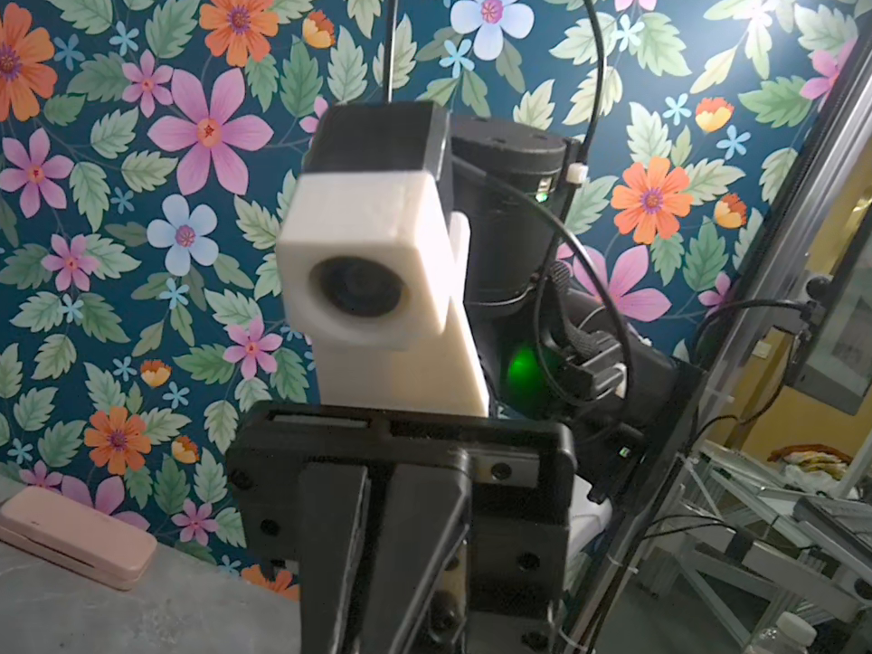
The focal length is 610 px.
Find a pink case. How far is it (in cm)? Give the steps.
Pixel: (73, 538)
Edges: (1, 505), (148, 567)
Apparent size = √((148 − 1)² + (567 − 505)²) = 160 px
Physical size ≈ 16.8 cm
Depth = focal length × physical size ÷ apparent size = 610 × 16.8 ÷ 160 = 64.0 cm
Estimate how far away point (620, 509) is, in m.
0.47
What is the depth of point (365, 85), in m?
0.69
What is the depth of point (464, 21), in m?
0.67
